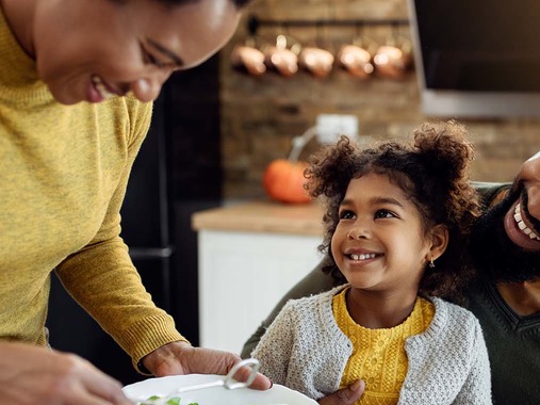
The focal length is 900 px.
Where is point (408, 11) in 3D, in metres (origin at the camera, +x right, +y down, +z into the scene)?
(0.48, -0.66, 3.08)

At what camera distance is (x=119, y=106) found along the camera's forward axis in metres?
1.12

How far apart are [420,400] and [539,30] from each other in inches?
67.5

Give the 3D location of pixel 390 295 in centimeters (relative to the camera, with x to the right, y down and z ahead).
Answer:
(18, 14, 137)

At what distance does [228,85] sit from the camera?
3.42m

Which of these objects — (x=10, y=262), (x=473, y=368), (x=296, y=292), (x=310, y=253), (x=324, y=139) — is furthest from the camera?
(x=324, y=139)

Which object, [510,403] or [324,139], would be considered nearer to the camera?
[510,403]

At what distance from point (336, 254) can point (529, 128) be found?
74.1 inches

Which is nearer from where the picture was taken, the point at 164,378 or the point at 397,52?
the point at 164,378

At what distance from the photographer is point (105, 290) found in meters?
1.28

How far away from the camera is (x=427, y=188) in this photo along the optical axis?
54.7 inches

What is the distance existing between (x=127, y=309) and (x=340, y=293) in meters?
0.34

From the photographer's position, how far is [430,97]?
303cm

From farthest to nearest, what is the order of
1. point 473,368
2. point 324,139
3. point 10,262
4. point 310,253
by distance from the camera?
point 324,139
point 310,253
point 473,368
point 10,262

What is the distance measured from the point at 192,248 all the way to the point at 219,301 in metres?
0.22

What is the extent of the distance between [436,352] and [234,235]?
1618 mm

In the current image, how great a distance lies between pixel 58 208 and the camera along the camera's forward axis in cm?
104

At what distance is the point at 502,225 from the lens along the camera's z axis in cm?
139

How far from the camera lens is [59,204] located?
1040 mm

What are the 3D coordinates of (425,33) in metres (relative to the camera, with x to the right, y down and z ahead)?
(0.49, -0.54, 2.82)

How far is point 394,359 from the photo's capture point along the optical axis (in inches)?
52.1

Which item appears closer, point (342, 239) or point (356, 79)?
point (342, 239)

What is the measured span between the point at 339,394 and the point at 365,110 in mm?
2064
